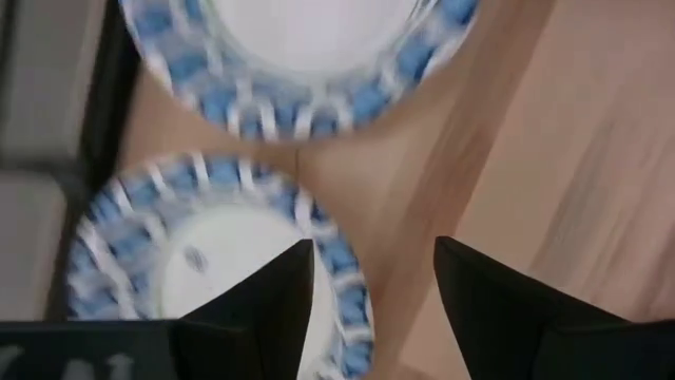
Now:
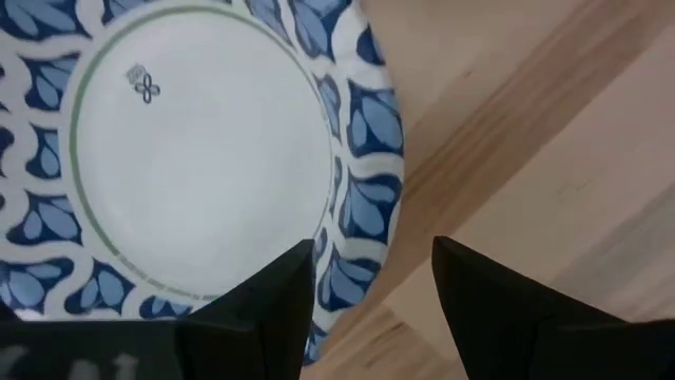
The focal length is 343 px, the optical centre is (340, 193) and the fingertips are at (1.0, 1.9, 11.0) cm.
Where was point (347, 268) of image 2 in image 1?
[351, 348]
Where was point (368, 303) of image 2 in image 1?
[389, 363]
